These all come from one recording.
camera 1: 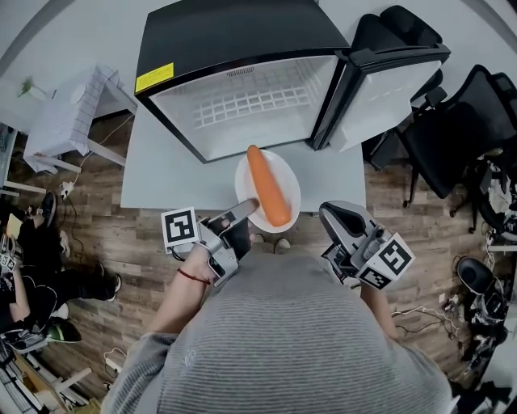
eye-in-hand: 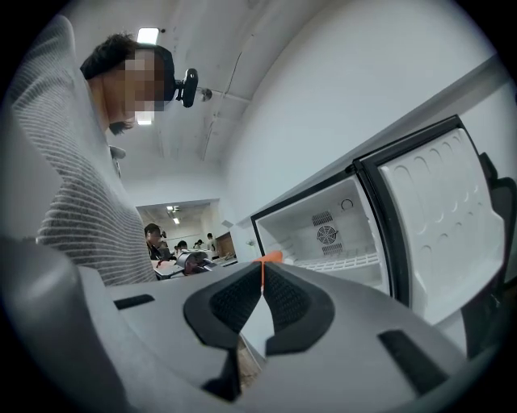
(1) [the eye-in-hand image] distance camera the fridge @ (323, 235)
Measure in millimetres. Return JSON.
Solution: {"value_mm": 494}
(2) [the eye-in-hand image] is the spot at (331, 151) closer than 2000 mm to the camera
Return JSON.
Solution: {"value": true}
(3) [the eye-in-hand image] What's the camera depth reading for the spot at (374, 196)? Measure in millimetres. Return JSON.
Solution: {"value_mm": 194}
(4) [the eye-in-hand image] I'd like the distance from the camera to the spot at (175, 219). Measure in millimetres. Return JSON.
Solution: {"value_mm": 4132}
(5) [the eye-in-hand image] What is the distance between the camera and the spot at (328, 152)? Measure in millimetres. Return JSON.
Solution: {"value_mm": 923}
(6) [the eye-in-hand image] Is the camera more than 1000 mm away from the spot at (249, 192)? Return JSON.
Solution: {"value": true}
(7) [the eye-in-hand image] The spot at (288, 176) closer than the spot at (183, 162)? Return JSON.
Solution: {"value": true}
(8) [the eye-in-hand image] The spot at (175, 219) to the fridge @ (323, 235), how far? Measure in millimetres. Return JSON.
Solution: {"value_mm": 5103}
